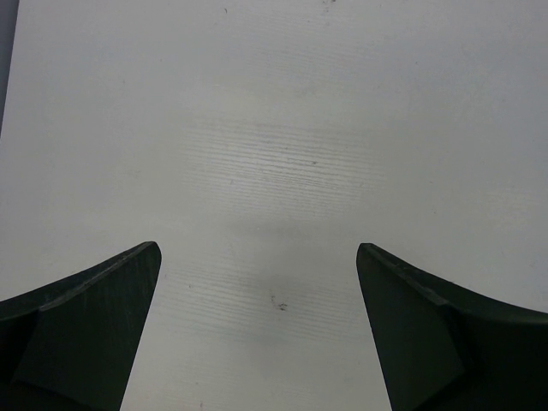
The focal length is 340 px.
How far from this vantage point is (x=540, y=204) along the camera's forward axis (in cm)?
28.3

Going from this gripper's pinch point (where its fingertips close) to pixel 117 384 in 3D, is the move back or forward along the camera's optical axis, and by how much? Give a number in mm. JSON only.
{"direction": "back", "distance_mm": 39}

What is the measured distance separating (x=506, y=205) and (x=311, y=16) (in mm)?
236

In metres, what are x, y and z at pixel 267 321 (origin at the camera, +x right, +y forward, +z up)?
(-0.003, 0.297, -0.098)

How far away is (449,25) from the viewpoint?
11.27 inches

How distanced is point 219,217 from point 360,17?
21.5 centimetres

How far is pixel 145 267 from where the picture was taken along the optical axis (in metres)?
0.134

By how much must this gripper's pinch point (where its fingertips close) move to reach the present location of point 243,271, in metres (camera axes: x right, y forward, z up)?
(-0.019, 0.149, -0.036)

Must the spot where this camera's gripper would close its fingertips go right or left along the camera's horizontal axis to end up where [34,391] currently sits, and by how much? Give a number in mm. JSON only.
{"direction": "left", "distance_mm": 47}

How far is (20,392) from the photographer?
70 millimetres

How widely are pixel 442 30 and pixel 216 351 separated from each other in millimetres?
346

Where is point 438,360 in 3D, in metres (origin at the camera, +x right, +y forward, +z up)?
(0.039, 0.078, -0.035)

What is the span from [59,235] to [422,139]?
340 millimetres

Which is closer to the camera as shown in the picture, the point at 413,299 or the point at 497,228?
the point at 413,299

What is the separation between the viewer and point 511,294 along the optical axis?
285 millimetres

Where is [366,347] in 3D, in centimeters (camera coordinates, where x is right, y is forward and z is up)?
(8.4, 29.2, -12.0)

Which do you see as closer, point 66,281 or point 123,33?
point 66,281

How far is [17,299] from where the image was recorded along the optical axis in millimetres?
84

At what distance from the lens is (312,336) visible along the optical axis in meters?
0.295

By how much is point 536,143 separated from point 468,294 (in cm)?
27.5

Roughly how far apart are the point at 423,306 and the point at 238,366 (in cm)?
25.3

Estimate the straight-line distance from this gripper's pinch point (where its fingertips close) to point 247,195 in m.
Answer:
0.152

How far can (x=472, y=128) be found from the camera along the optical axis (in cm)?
28.6

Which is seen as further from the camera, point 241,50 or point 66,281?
point 241,50

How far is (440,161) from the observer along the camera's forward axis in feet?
0.944
